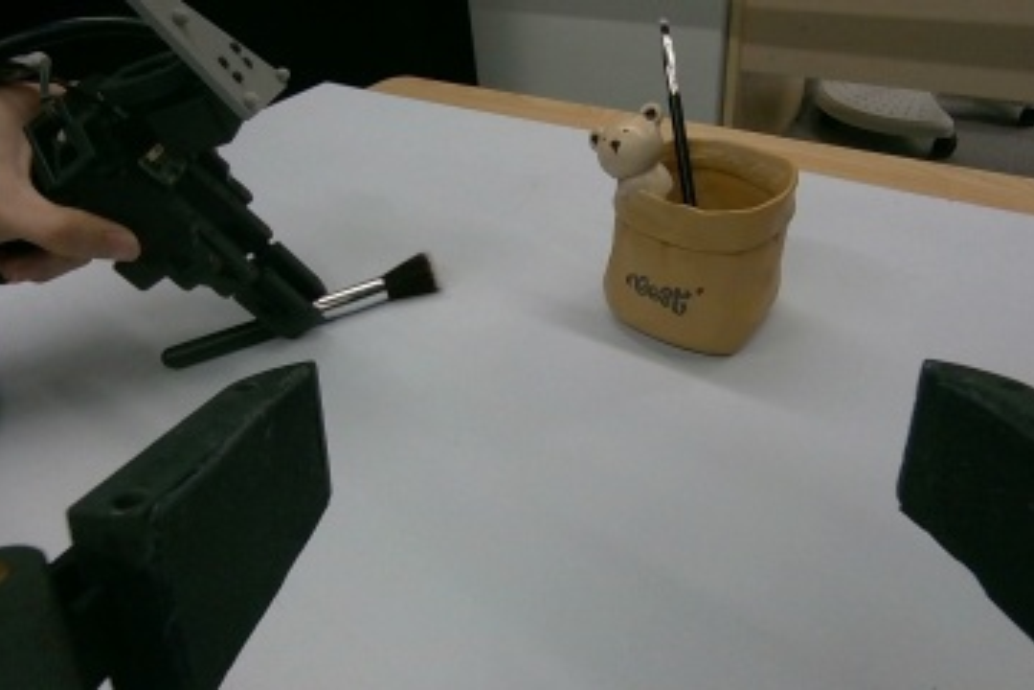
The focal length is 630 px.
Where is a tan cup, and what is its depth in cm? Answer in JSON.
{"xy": [693, 263], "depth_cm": 26.1}
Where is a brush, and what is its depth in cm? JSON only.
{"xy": [406, 280], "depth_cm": 34.8}
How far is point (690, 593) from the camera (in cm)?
20.7
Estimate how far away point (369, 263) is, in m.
0.386
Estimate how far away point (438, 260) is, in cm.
38.0
